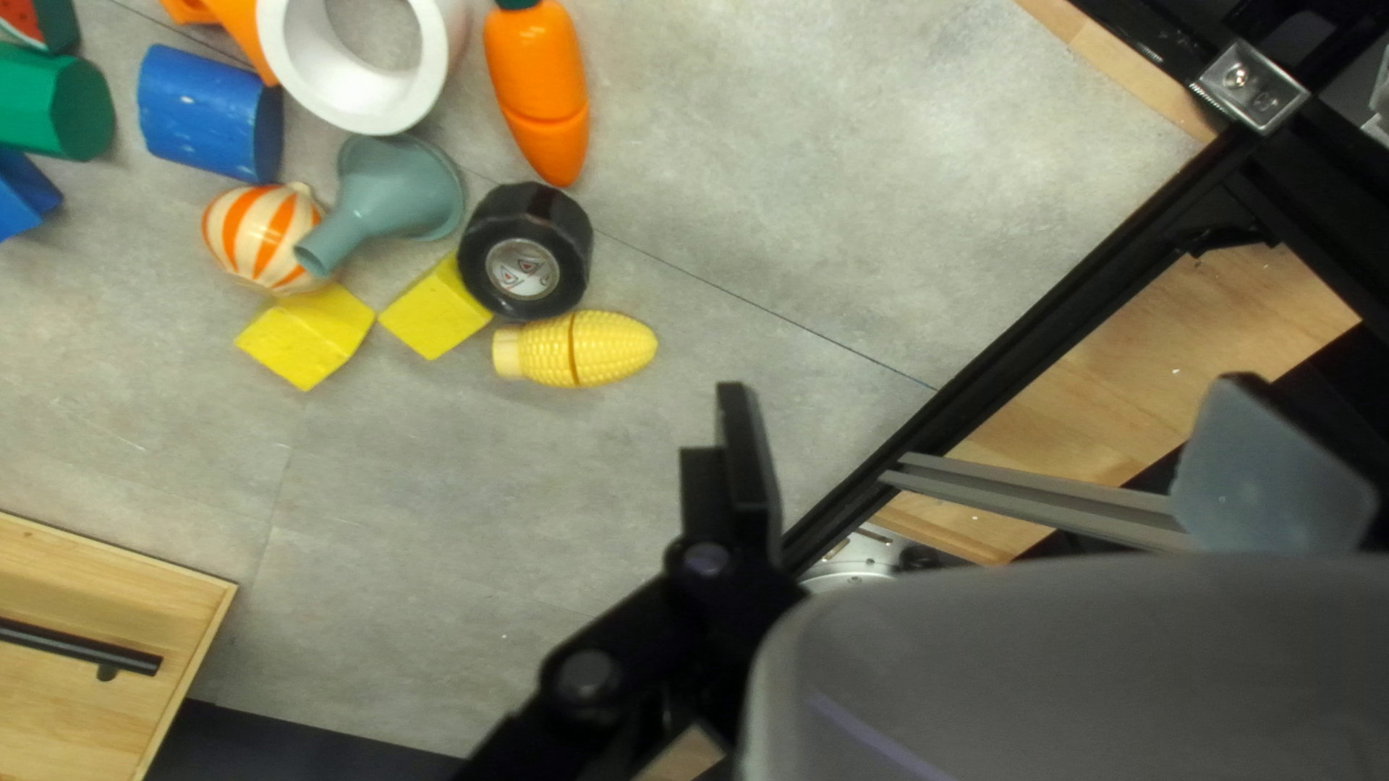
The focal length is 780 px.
Compute the depth of the black toy wheel in camera coordinates. 340 mm
How wide is the toy corn from the gripper's point of view? 36 mm
Could you tell me the width of the black toy wheel? 54 mm
how far the orange carrot at [542, 94] from the toy corn at [579, 349] 121 mm
